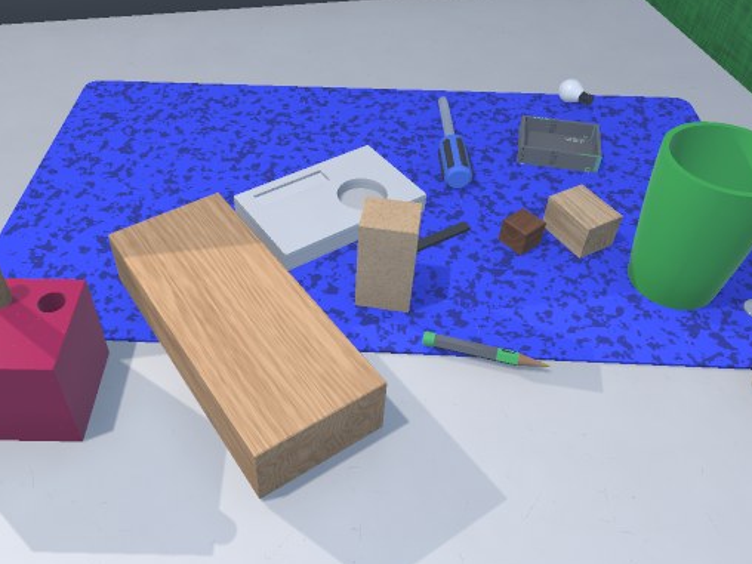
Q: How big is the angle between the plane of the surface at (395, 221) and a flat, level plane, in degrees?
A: 1 degree
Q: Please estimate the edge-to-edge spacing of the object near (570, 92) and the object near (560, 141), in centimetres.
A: 5.1 cm
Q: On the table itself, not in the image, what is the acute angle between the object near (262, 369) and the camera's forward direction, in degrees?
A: 40 degrees
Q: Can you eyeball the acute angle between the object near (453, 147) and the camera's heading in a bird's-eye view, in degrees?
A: 5 degrees
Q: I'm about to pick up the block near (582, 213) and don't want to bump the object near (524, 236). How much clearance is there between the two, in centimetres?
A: 1.7 cm
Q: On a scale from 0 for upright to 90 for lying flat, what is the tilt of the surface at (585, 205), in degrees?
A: 90 degrees
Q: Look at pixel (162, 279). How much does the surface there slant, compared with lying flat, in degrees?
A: 0 degrees
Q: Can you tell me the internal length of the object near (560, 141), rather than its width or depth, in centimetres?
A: 7.0 cm
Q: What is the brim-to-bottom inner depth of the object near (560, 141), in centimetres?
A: 1.6 cm
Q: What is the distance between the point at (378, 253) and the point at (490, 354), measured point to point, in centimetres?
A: 11.0 cm
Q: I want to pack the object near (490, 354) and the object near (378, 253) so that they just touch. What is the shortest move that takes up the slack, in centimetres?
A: 2.7 cm
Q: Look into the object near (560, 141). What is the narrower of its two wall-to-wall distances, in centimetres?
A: 5.3 cm
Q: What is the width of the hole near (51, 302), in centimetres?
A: 1.8 cm
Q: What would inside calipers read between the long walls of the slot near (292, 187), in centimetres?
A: 1.7 cm
